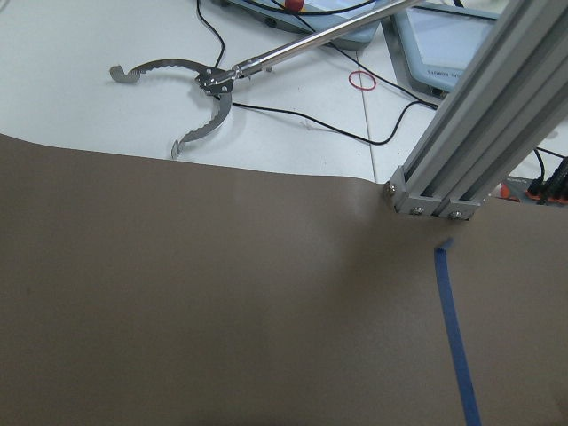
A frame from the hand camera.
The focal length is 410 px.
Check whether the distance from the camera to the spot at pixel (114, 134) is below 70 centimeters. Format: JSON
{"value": true}
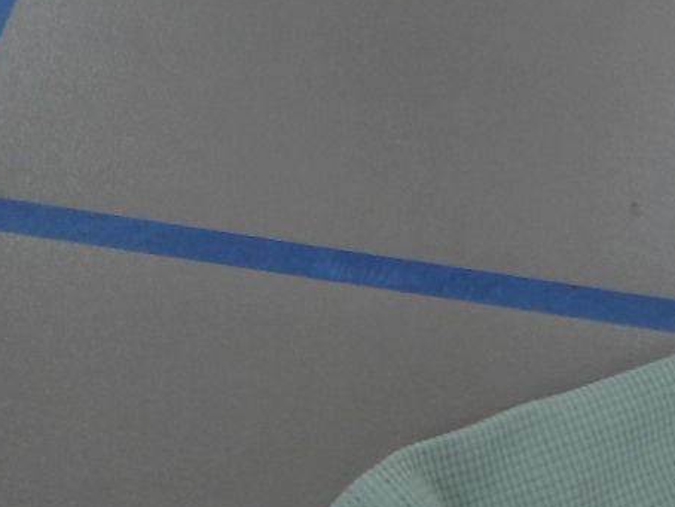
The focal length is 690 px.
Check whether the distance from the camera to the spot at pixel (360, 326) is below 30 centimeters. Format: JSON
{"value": true}
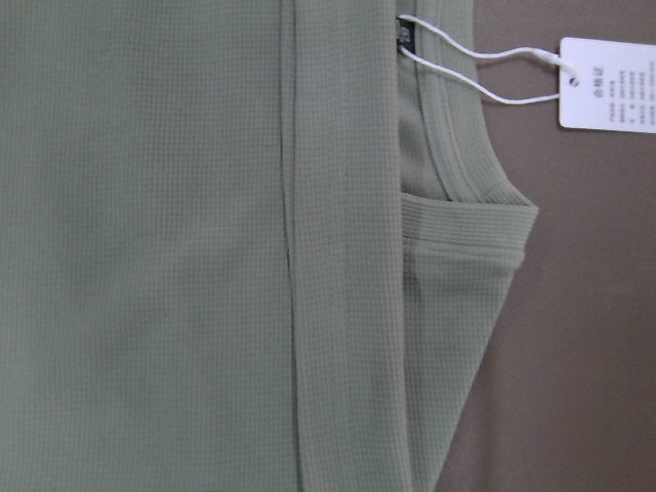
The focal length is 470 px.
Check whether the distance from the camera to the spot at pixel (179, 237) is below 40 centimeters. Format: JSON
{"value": true}
